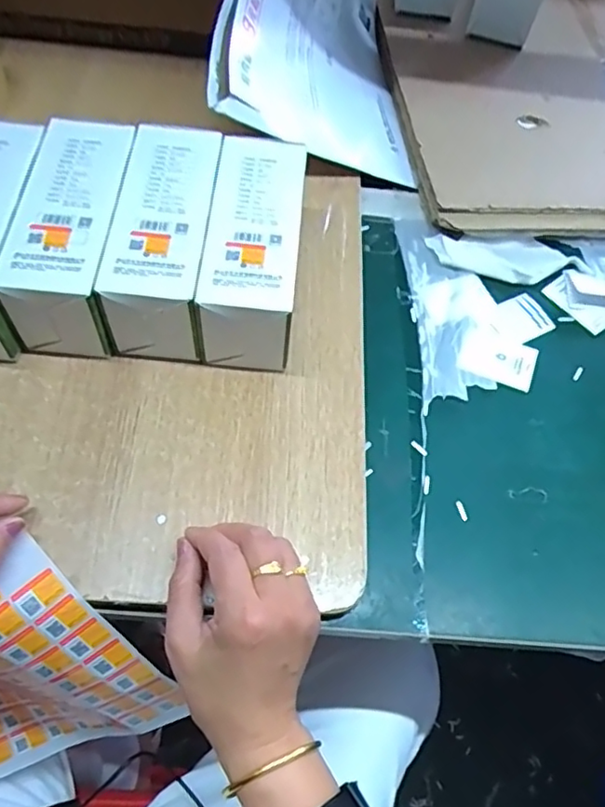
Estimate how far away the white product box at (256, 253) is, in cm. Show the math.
Edges: (264, 139), (236, 369)
Physical size ≈ 18.5 cm
Size in the image = √((264 − 236)² + (369 − 139)²) = 232 px
Focal length ≈ 580 px
Depth = focal length × physical size / size in the image = 580 × 18.5 / 232 = 46.2 cm
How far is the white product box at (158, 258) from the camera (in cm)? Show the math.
Edges: (168, 127), (141, 357)
Physical size ≈ 18.3 cm
Size in the image = √((168 − 141)² + (357 − 127)²) = 232 px
Depth = focal length × physical size / size in the image = 580 × 18.3 / 232 = 45.8 cm
